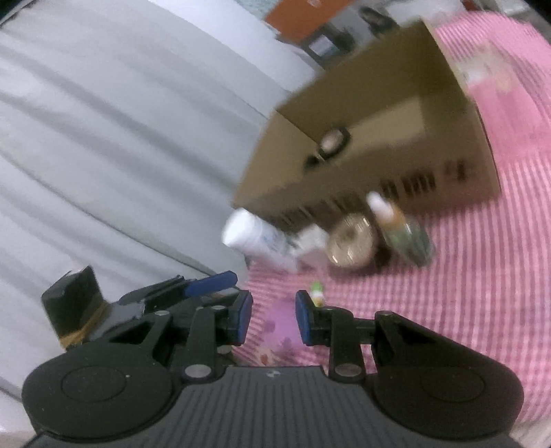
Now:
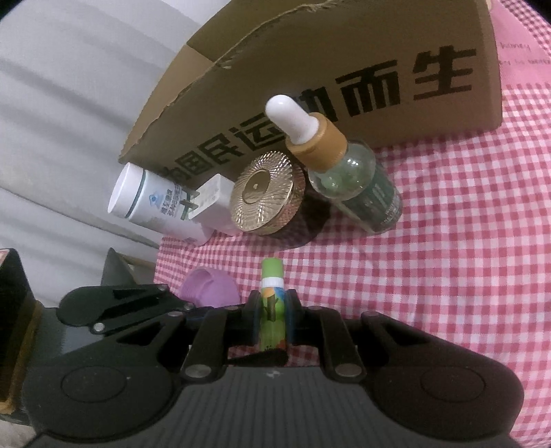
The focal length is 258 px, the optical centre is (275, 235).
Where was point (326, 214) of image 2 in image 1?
[389, 256]
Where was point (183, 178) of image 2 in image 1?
[284, 225]
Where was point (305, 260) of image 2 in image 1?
[374, 286]
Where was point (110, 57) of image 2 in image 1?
[185, 100]
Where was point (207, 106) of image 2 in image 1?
[318, 183]
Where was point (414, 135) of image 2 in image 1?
[445, 204]
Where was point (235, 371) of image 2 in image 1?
on the gripper
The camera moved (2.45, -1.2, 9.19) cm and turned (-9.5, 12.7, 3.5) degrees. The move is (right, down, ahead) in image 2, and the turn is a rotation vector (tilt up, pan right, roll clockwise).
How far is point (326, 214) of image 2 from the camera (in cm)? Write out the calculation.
In image 1: (389, 256)
Lens distortion: too large to triangulate
Depth ≈ 16.9 cm
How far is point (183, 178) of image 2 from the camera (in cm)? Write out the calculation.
In image 1: (284, 225)
Lens distortion: too large to triangulate
Depth ≈ 24.3 cm
